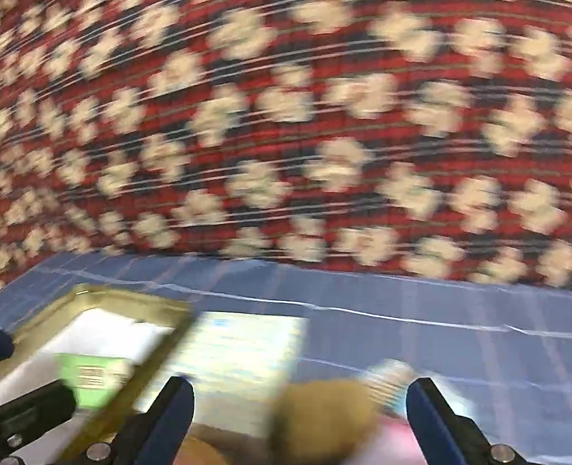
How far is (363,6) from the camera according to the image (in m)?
0.33

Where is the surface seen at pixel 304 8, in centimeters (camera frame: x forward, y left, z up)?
(34.6, -1.9, 27.1)

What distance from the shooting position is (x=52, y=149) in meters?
0.52

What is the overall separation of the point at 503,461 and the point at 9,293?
0.70 meters

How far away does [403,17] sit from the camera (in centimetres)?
33.2

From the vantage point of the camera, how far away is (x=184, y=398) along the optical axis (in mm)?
96

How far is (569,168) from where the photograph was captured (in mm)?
332

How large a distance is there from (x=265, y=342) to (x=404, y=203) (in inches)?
10.71

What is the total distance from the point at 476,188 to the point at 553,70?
206mm

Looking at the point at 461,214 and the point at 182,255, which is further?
the point at 182,255

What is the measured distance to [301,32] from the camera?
0.36 metres

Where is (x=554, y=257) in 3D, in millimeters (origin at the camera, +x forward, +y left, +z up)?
(379, -380, -17)

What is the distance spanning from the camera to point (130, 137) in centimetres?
46.7

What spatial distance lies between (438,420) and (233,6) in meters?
0.46

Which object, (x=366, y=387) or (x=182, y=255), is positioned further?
(x=182, y=255)

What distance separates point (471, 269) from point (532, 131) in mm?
214

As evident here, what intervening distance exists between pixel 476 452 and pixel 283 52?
419 mm

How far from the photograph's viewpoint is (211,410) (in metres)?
0.19

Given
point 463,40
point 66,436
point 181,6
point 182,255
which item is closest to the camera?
point 66,436

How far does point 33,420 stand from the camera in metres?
0.09

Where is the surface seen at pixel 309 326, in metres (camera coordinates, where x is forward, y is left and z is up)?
(0.360, -0.025, -0.101)

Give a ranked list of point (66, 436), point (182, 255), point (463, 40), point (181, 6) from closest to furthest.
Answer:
point (66, 436)
point (463, 40)
point (181, 6)
point (182, 255)
